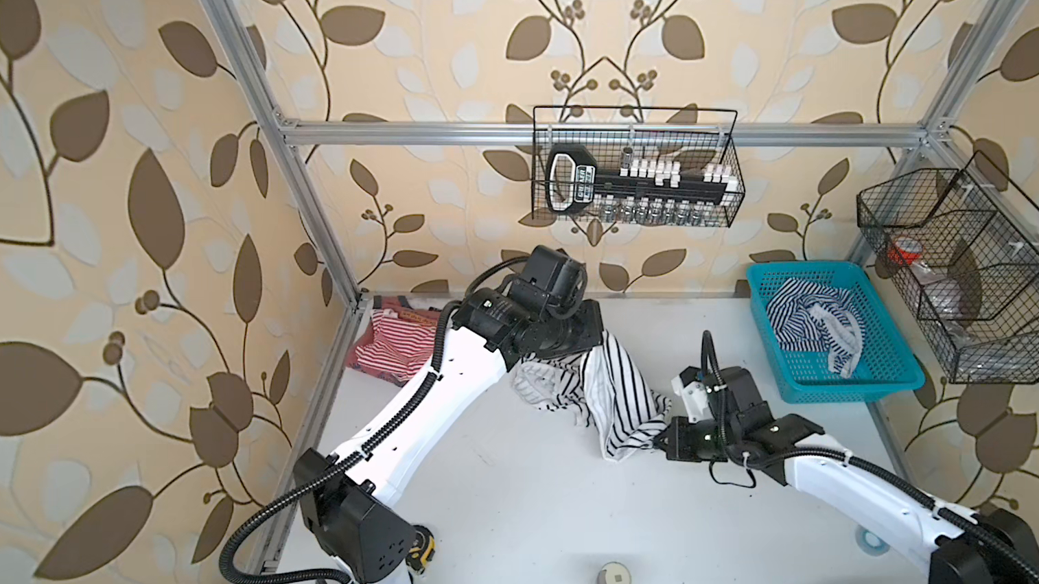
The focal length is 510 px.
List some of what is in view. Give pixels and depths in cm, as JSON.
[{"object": "teal plastic basket", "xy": [832, 335], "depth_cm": 109.4}, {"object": "black tool set in basket", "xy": [631, 187], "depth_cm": 85.1}, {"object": "small white jar", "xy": [614, 580], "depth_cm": 72.2}, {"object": "navy striped tank top", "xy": [804, 316], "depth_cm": 113.8}]
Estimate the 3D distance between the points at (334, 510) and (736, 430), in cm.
48.3
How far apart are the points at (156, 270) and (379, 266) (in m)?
0.55
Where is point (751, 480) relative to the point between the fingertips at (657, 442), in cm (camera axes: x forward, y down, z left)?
-15.1, 2.4, -10.4
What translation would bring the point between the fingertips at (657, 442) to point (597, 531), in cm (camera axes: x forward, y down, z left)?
3.6, 16.5, 9.9
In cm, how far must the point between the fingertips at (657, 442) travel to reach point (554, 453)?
21.2
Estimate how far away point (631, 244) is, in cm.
115.0
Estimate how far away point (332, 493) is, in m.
0.50
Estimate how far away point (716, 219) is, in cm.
90.6
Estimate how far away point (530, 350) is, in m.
0.54
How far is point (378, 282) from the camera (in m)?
1.22
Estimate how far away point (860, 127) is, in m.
0.93
